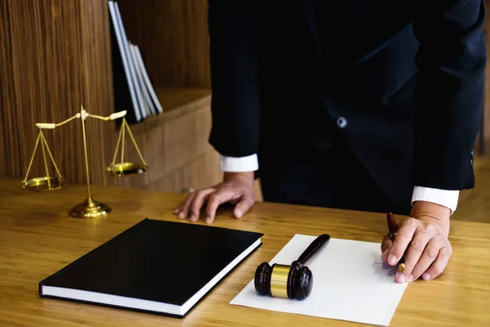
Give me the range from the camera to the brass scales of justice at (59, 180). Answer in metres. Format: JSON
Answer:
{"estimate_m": 1.96}
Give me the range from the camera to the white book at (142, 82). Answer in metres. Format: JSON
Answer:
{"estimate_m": 2.41}
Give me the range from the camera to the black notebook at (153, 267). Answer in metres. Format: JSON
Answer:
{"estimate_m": 1.62}
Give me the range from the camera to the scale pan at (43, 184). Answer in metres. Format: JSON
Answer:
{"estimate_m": 1.95}
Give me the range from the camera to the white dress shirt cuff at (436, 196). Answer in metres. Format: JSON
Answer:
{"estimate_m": 1.80}
